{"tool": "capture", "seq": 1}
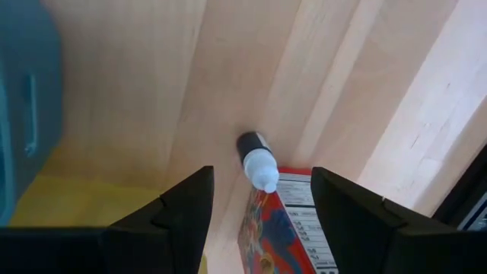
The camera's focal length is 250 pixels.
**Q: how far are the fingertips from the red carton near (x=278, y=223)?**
3.6 centimetres

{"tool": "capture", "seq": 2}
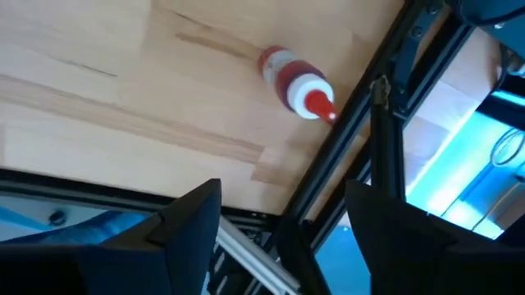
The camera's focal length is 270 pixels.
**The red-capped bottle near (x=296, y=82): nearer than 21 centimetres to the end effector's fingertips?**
Yes

